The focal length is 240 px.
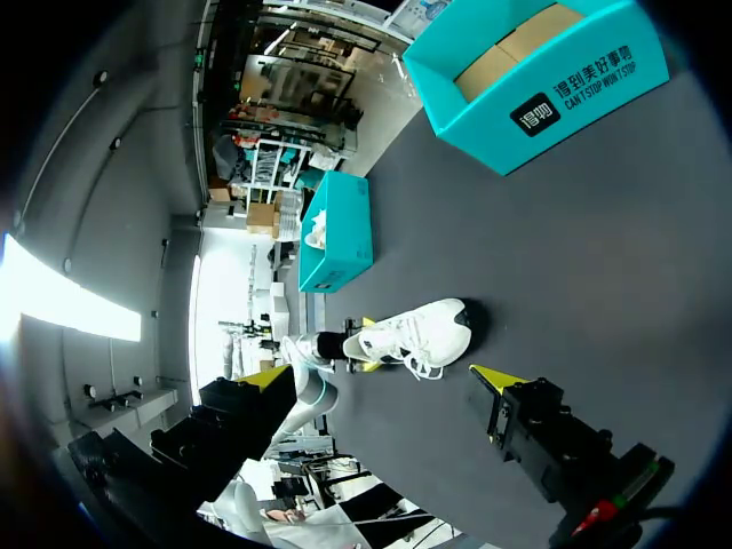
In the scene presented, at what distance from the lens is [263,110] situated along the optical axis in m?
2.443

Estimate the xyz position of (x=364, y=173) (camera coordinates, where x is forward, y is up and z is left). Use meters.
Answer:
(2.717, 1.320, 0.217)

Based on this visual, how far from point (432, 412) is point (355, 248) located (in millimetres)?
448

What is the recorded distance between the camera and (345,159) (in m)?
3.387

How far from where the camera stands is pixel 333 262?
62.1 centimetres

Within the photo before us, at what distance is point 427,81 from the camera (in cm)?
29.6

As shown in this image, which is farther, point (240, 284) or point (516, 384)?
point (240, 284)

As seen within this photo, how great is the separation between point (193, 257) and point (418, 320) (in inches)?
206.77

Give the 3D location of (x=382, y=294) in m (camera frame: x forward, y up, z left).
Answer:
(0.609, -0.033, -0.001)

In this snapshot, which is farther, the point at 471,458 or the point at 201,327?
the point at 201,327

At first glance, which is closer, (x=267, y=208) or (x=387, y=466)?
(x=387, y=466)

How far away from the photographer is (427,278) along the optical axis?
1.520 ft

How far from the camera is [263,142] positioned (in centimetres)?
265.9

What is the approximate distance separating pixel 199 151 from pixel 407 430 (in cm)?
483.4

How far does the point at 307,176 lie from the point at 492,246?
12.925 feet

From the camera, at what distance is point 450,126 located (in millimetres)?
224

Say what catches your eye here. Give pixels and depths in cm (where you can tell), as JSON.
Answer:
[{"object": "empty shoebox", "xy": [550, 87]}, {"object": "shoe", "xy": [416, 335], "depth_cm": 36.9}]

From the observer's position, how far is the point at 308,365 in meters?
0.654
